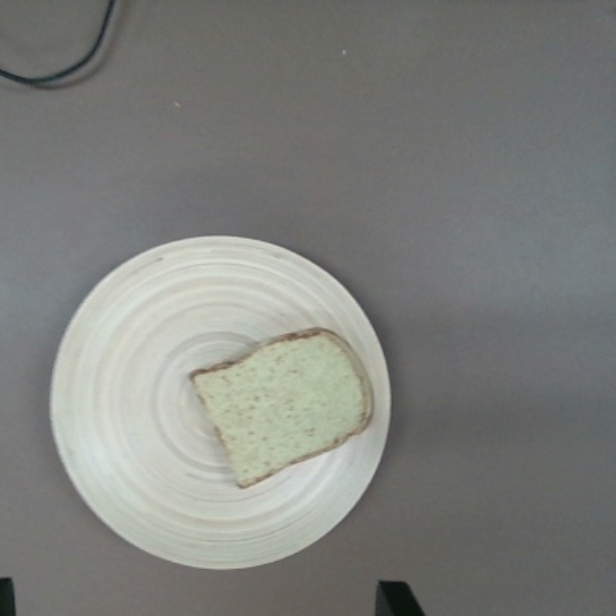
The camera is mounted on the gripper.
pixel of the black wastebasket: not in view
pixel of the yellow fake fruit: not in this picture
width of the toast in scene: 143 millimeters
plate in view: 1
